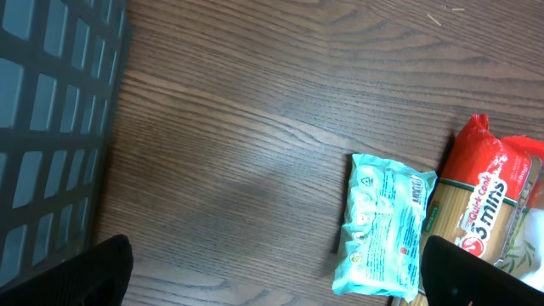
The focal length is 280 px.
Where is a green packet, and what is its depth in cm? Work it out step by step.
Position in the image: (389, 188)
Opposite edges: (344, 222), (420, 234)
Apparent size = √((420 - 344)² + (234 - 222)²) = 77 px
Physical size ≈ 6.8 cm
Depth = focal length · physical size / apparent size = 280 · 6.8 / 77 = 24.7 cm
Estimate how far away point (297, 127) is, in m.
0.265
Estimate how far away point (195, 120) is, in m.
0.256
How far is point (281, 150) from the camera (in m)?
0.264
